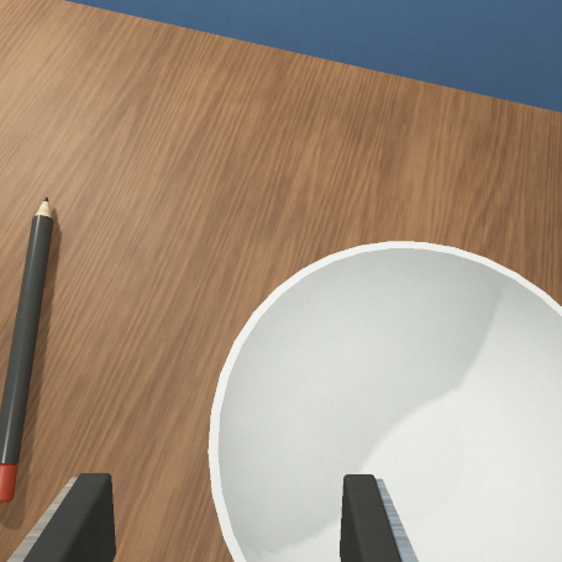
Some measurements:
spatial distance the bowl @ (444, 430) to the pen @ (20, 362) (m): 0.18
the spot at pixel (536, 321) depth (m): 0.18
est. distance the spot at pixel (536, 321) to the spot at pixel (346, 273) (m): 0.08
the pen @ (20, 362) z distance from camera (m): 0.20
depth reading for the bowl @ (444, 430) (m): 0.20
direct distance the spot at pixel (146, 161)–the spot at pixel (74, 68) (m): 0.08
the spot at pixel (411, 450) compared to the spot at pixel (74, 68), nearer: spot at pixel (411, 450)
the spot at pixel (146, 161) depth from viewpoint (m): 0.26
